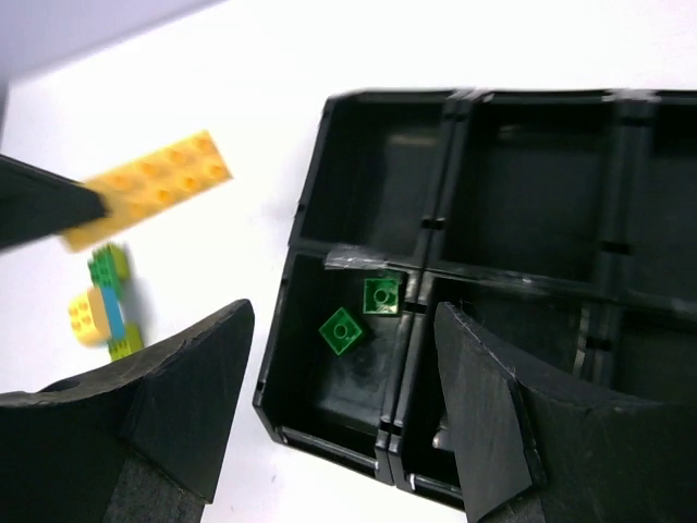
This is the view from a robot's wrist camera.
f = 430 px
With y measured upward from the image's bottom edge, which of the green brick at pixel (340,331) or the yellow lego at pixel (150,184) comes first when sorting by y descending?
the yellow lego
Reading the picture as a north-up map, is the yellow lego at pixel (150,184) further north than the green brick at pixel (340,331)?
yes
Suppose the green brick at pixel (340,331) is centered in the frame; which way should the camera turn to center the yellow lego at pixel (150,184) instead, right or left?
left
Seen from the camera, which direction should I sweep my arm to get from the yellow lego at pixel (150,184) over to the green brick at pixel (340,331): right or left?
right
Suppose a depth sensor read the green brick at pixel (340,331) as exactly as far away as the yellow lego at pixel (150,184), and the reading for the yellow lego at pixel (150,184) was accurate. Was the reading for the green brick at pixel (340,331) too low or too high?
too low
